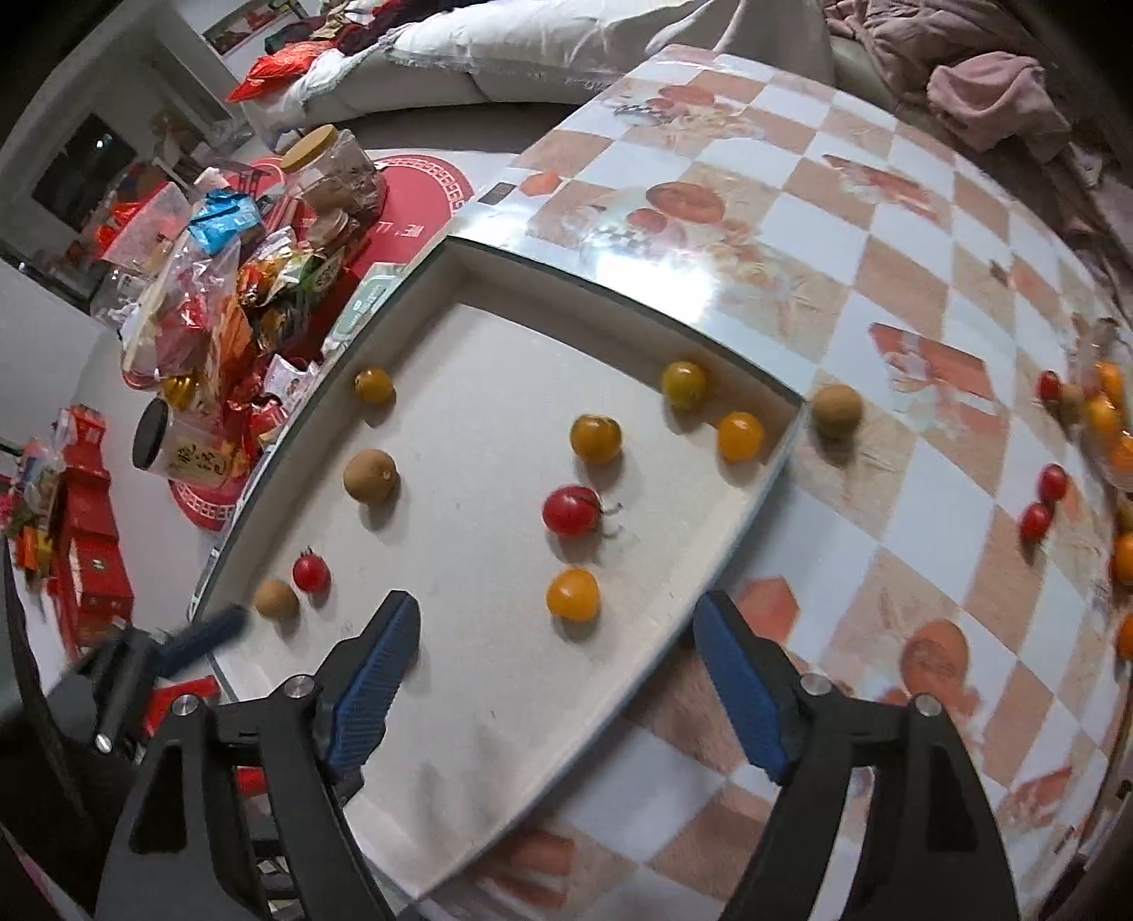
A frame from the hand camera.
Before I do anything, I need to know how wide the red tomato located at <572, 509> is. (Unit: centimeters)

About 2.4 cm.

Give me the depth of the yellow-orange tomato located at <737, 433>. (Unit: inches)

About 6.8 in.

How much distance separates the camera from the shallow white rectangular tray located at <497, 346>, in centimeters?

About 22.6 cm.

